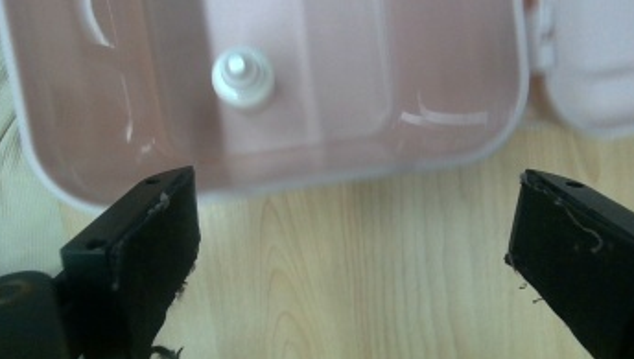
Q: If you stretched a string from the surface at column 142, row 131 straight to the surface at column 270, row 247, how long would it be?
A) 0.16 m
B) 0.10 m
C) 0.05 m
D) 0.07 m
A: B)
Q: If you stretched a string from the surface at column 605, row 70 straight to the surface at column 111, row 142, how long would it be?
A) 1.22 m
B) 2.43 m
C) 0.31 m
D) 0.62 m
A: C)
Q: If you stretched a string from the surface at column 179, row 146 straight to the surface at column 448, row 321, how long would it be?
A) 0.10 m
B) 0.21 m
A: B)
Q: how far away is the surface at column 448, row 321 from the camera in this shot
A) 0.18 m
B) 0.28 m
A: B)
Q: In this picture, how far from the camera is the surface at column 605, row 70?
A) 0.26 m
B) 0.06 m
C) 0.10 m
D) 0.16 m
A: A)
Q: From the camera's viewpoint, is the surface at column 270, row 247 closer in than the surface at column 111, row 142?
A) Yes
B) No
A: B)
